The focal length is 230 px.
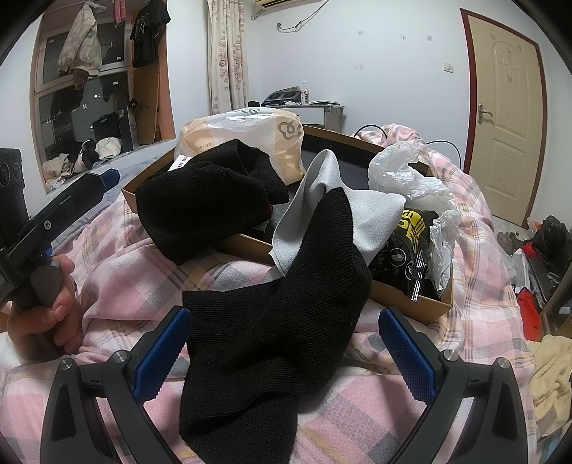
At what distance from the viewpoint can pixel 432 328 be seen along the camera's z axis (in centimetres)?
13.1

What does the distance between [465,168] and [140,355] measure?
231.8 cm

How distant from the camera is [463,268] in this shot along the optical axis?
0.199 meters

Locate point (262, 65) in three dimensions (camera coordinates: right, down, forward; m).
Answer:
(-0.246, -1.861, 1.990)

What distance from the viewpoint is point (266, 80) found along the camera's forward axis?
2.079 metres

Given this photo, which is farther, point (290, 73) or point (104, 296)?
point (290, 73)

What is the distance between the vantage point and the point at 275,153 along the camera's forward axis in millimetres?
221

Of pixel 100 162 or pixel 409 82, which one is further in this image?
pixel 409 82

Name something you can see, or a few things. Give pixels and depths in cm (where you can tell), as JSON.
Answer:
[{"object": "long black knitted sock", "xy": [280, 324], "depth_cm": 8.6}, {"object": "pale grey cloth", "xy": [357, 214]}]

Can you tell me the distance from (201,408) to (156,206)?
0.373ft

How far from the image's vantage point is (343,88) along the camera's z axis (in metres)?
1.786

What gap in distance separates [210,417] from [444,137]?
89.01 inches

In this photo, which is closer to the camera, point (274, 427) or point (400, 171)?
point (274, 427)

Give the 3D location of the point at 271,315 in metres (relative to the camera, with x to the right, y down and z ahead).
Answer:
(-0.006, 0.035, 0.091)

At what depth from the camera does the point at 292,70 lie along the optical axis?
189.8 centimetres

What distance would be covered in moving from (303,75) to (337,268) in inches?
94.95

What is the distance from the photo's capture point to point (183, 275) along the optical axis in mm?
142

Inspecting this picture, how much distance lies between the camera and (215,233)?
0.465 feet
